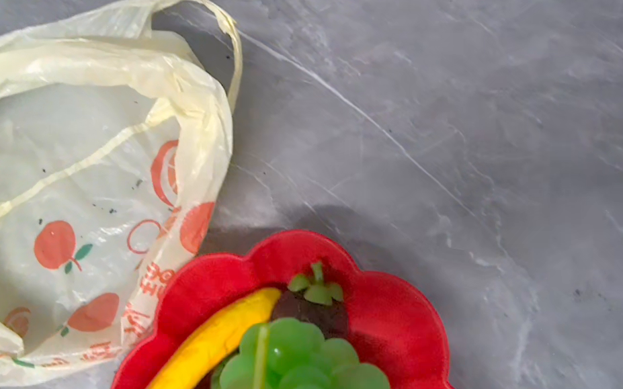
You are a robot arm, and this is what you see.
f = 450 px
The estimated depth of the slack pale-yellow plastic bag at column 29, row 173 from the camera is 17 inches.
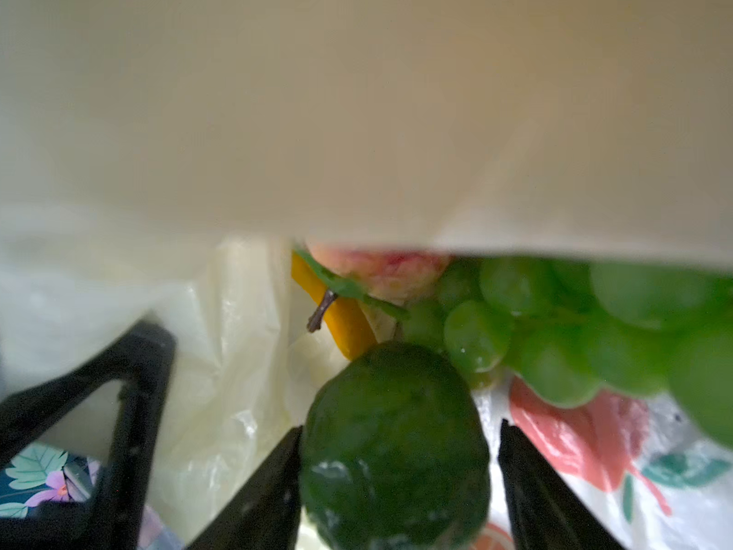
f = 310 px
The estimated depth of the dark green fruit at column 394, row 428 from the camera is 3 inches.
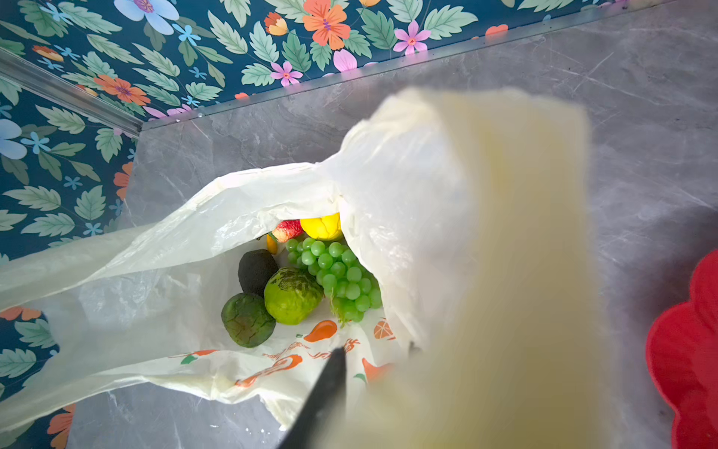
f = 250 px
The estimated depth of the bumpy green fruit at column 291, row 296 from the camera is 12 inches.
